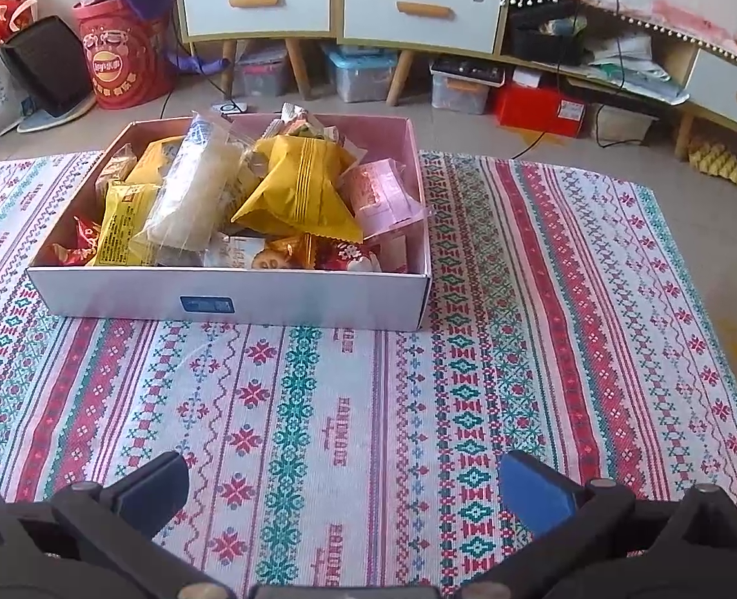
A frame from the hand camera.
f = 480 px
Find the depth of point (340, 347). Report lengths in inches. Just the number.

11

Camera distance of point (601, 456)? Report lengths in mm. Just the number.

237

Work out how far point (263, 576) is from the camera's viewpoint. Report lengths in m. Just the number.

0.19

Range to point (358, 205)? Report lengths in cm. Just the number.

29

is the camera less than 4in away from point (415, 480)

no

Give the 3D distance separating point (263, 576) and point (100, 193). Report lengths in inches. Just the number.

12

